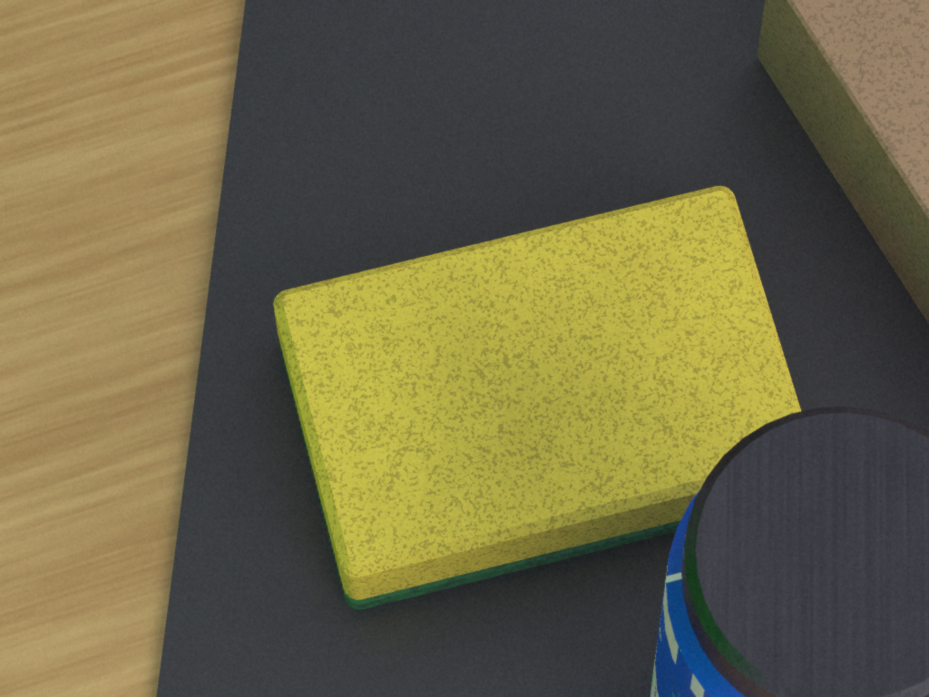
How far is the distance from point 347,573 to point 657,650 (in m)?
0.078

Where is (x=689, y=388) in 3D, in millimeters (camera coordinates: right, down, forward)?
(47, 8, 790)

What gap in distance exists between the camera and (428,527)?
2.559ft

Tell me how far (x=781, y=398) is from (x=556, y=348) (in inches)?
1.88

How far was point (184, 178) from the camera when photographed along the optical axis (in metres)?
0.839

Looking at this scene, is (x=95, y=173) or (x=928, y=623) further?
(x=95, y=173)

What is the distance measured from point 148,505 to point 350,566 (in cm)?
5.6

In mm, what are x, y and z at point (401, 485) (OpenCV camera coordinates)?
(-13, 28, 783)

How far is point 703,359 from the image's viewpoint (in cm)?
79.3

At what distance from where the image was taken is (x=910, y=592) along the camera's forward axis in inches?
26.44

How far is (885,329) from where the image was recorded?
0.822 meters

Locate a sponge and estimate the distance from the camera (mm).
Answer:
[530,392], 790 mm

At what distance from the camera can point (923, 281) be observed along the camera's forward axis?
2.659 ft

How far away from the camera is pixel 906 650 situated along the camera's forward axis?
0.668 m

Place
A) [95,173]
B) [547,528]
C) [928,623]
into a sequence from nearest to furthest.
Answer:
1. [928,623]
2. [547,528]
3. [95,173]

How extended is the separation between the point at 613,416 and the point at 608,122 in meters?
0.082

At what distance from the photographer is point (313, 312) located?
31.39 inches

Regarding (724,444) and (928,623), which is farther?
(724,444)
